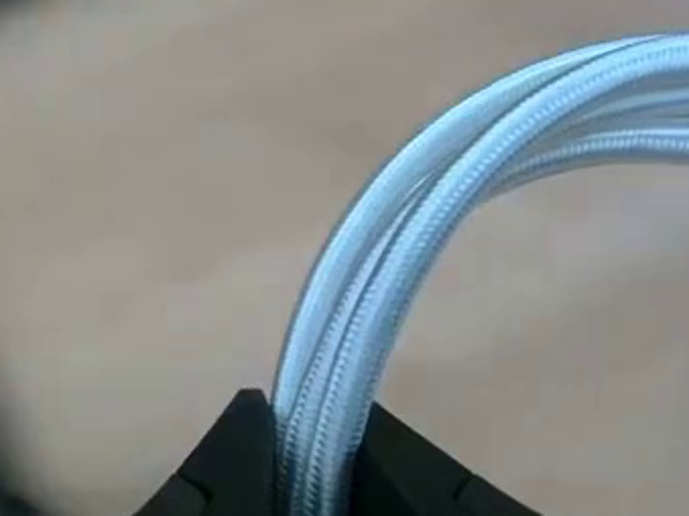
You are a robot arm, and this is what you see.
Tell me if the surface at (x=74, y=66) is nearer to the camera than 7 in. No.
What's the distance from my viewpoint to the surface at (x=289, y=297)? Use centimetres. Approximately 34.5 cm.
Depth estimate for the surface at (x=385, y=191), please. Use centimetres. Approximately 9.9 cm.
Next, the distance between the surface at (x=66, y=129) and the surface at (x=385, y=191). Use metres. Approximately 0.312 m.
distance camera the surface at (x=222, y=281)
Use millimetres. Approximately 344 mm.
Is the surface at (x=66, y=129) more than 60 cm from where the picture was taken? No.
